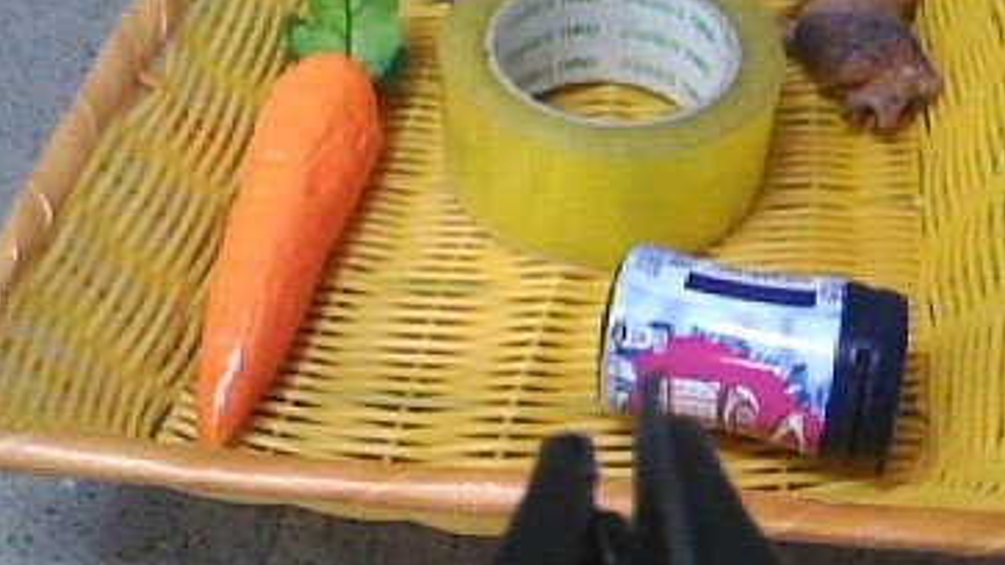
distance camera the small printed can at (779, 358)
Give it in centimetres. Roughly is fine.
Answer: 35 centimetres from the camera.
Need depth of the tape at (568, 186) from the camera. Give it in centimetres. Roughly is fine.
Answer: It's about 40 centimetres away.
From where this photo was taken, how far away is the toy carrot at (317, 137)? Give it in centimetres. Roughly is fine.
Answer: Approximately 43 centimetres.
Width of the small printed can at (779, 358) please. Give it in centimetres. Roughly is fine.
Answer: 4 centimetres
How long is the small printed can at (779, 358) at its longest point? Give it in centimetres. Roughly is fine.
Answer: Roughly 8 centimetres.
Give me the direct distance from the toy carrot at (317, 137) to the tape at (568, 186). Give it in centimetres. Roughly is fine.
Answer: About 8 centimetres, straight-line.
